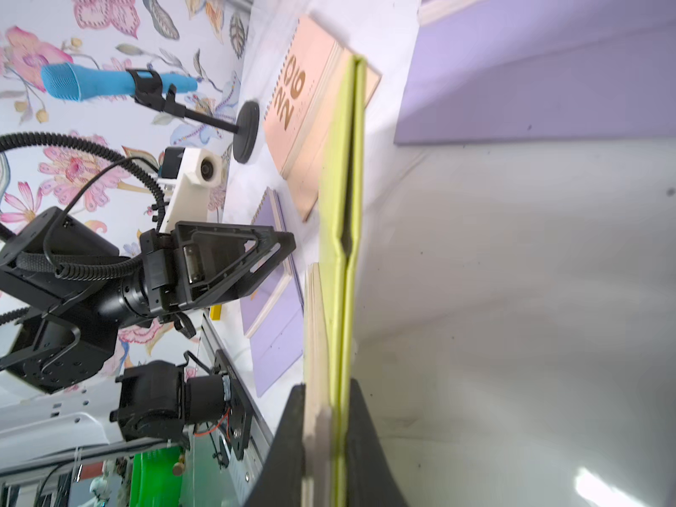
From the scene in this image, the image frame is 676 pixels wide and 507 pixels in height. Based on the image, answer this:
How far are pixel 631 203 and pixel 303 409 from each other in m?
0.132

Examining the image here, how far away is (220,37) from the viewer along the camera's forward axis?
674mm

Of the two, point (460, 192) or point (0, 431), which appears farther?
point (0, 431)

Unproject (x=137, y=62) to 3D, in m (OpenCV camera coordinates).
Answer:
(-0.447, -0.396, 0.587)

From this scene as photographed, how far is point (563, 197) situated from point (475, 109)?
0.213 ft

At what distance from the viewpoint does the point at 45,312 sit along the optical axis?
0.648ft

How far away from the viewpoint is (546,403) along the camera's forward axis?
12.5 centimetres

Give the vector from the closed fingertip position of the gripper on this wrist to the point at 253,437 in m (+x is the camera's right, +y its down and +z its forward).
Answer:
(-0.108, 0.181, 0.282)

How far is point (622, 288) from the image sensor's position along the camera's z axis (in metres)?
0.109

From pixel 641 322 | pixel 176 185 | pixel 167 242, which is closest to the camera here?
pixel 641 322

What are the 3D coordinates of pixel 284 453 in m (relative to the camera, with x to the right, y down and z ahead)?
(-0.013, 0.044, 0.068)

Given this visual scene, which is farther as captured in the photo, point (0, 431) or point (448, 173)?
point (0, 431)

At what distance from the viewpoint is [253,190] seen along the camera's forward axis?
0.472 m

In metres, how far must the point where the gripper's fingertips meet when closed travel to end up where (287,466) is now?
0.033

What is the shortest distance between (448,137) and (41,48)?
787mm

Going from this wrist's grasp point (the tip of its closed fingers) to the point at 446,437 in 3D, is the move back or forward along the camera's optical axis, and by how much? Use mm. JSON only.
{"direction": "forward", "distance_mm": 61}

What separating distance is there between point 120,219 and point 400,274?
678 mm

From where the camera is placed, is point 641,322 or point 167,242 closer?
point 641,322

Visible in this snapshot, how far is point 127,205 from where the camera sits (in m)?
0.607

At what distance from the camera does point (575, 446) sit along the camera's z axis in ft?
0.383

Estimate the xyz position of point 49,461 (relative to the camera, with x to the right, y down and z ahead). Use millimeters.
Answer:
(-329, 222, 308)

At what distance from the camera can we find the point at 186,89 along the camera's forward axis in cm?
52.1

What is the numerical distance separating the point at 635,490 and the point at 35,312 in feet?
1.154

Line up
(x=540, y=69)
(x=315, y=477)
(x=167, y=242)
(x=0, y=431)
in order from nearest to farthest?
(x=315, y=477), (x=540, y=69), (x=167, y=242), (x=0, y=431)

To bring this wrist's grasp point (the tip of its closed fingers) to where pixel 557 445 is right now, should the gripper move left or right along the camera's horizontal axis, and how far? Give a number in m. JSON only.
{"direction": "right", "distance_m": 0.092}

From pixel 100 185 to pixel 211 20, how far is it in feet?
1.486

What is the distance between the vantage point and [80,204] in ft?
1.839
